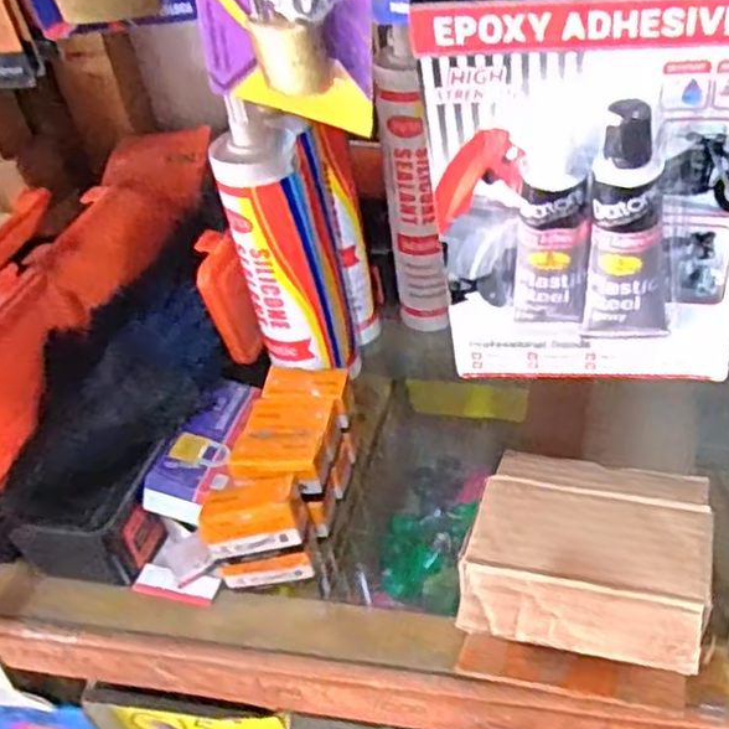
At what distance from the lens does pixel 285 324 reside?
1.722ft

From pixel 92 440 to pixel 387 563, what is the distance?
31.6 cm

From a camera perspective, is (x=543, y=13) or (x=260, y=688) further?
(x=260, y=688)

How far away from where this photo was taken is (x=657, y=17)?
19.4 cm

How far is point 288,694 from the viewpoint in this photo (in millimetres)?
474

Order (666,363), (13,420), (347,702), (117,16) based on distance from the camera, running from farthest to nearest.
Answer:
1. (13,420)
2. (347,702)
3. (117,16)
4. (666,363)

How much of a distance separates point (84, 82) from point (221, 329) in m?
0.303

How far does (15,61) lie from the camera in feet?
1.109

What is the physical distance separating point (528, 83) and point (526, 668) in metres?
0.311

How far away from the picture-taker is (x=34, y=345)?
54.6cm

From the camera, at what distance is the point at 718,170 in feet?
0.720

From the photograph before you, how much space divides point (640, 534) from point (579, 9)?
0.288 metres

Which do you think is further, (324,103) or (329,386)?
(329,386)

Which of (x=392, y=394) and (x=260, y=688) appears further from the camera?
(x=392, y=394)

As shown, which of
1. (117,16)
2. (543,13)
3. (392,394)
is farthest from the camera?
(392,394)

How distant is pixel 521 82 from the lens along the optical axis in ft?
0.703

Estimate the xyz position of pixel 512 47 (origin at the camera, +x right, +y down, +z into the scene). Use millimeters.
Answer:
(39, -82, 208)

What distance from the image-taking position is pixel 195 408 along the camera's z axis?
53.7cm

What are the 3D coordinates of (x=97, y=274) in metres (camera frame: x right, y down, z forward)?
(-0.189, -0.065, 0.621)

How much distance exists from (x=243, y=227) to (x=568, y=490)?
0.774 ft

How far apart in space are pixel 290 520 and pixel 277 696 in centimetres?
10.2

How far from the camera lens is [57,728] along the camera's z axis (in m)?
0.687

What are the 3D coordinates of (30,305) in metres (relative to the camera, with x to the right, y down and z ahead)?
(-0.204, -0.037, 0.542)
